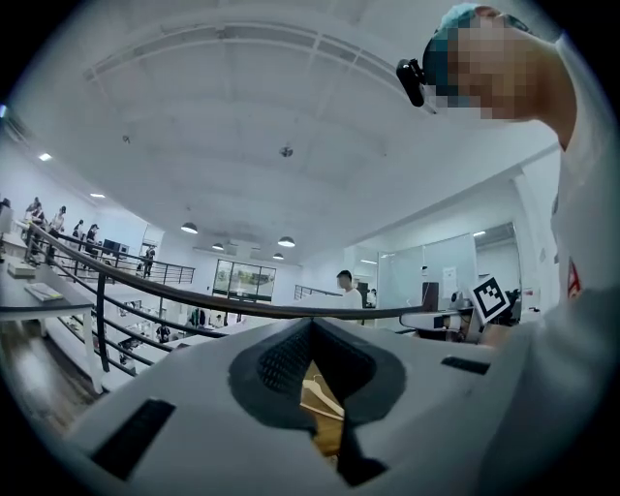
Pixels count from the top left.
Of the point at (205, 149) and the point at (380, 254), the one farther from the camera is the point at (380, 254).
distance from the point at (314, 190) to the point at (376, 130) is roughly 226 centimeters
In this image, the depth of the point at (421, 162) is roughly 158 centimeters.
